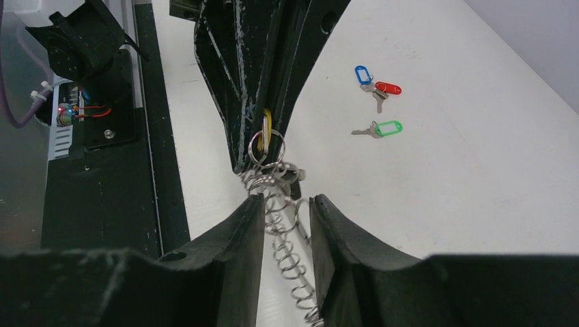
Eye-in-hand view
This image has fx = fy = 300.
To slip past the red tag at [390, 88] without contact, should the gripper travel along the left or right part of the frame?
left

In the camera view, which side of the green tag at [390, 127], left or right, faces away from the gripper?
right

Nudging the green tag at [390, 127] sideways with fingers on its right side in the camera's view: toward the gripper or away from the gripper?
toward the gripper

